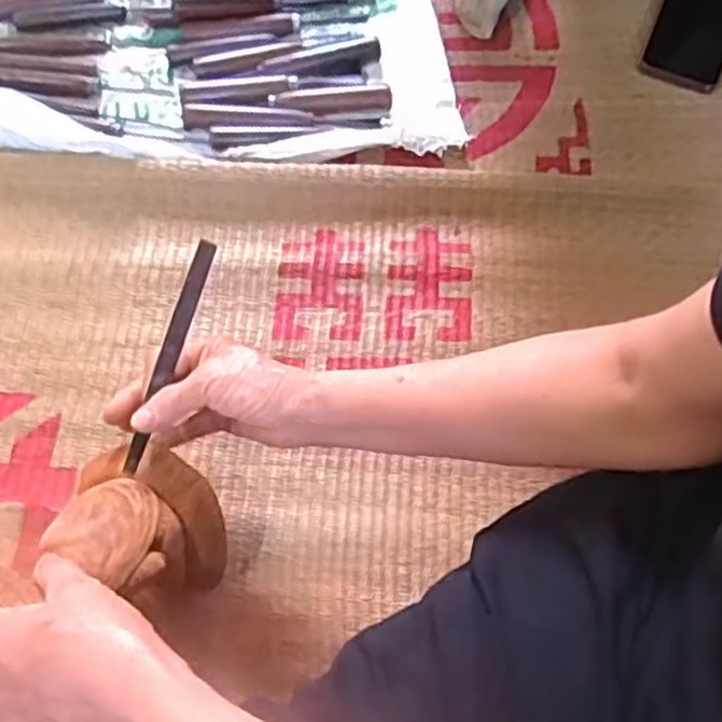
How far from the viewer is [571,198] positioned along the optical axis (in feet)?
2.30

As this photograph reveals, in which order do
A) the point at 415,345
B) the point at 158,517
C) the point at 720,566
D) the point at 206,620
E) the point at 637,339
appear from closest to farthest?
1. the point at 720,566
2. the point at 637,339
3. the point at 158,517
4. the point at 206,620
5. the point at 415,345

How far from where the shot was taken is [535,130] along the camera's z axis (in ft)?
2.45

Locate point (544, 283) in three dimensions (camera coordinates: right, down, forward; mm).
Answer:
(156, -66, 681)

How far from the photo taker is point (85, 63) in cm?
74.9

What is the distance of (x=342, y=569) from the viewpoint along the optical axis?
58.7cm

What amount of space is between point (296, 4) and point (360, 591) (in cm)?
56.0

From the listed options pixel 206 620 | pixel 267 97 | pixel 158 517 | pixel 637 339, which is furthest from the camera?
pixel 267 97

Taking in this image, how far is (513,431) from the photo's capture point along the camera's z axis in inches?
17.95

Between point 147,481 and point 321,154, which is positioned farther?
point 321,154

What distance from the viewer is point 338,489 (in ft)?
2.00

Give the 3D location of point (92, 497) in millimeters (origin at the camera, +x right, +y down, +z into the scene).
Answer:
(-172, 87, 502)

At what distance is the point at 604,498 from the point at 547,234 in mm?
317

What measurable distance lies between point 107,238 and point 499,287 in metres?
0.34

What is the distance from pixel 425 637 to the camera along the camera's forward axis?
1.354ft

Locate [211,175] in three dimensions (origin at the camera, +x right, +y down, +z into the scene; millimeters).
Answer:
(-130, -162, 689)

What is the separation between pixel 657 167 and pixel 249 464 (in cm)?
44.8

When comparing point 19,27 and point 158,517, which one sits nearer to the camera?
point 158,517

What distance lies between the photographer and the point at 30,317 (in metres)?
0.66

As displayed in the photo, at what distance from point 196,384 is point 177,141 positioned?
313 mm

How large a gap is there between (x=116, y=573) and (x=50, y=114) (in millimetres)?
421

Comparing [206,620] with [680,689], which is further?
[206,620]

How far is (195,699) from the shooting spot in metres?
0.34
